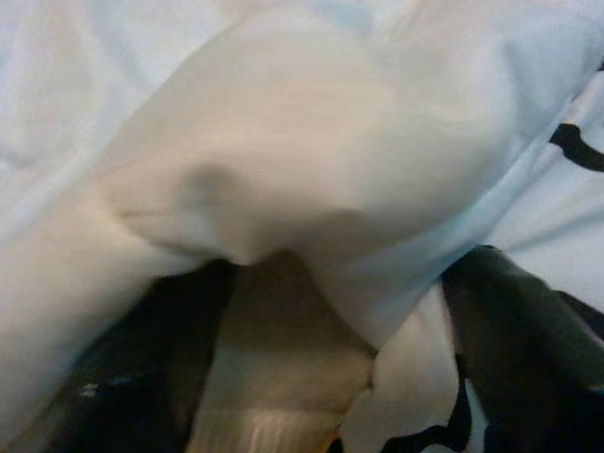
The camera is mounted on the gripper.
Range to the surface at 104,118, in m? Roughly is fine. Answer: 0.11 meters from the camera.
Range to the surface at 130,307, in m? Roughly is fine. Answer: 0.06 meters from the camera.
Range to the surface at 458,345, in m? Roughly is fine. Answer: 0.09 meters from the camera.
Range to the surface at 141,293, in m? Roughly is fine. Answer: 0.07 meters from the camera.
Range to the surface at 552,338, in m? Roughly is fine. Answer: 0.06 meters from the camera.
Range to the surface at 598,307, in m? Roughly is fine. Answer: 0.09 meters from the camera.
